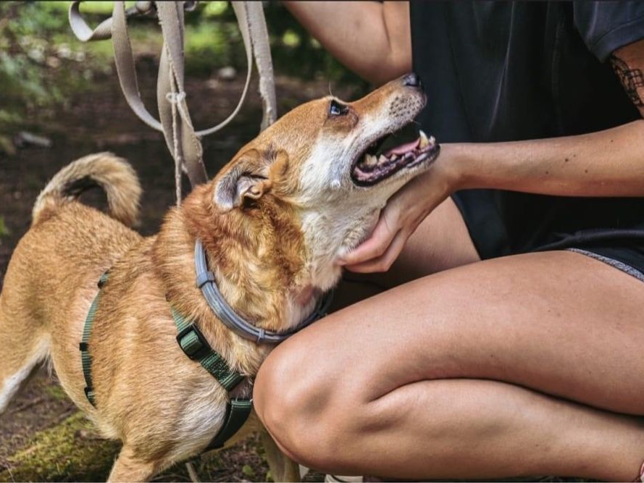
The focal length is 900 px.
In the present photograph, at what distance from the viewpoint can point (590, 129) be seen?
2.53 metres

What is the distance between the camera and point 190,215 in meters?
2.56

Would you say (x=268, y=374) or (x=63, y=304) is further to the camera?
(x=63, y=304)

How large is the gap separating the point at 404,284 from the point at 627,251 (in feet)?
1.92

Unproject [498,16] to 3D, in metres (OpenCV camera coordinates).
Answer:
(0.53, -0.68, 2.73)

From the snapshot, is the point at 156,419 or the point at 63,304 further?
the point at 63,304

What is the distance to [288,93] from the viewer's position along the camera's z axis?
8109 millimetres

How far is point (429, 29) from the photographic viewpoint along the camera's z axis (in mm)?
3025

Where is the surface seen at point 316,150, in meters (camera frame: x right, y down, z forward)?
(-0.02, -0.26, 2.54)

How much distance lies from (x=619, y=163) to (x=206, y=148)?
14.1 ft

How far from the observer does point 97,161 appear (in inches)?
130

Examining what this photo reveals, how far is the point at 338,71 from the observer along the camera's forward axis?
5668 millimetres

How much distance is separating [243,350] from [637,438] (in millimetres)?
1062

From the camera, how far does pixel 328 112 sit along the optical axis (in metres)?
2.60

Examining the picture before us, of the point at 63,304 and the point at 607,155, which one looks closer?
the point at 607,155

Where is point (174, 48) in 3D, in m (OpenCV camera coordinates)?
(-0.46, -0.60, 2.81)

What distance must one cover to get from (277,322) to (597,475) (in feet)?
3.10

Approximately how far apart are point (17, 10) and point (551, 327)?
14.8 ft

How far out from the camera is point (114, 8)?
280cm

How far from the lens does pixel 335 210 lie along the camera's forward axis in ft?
8.13

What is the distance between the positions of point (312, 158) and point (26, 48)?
4888 mm
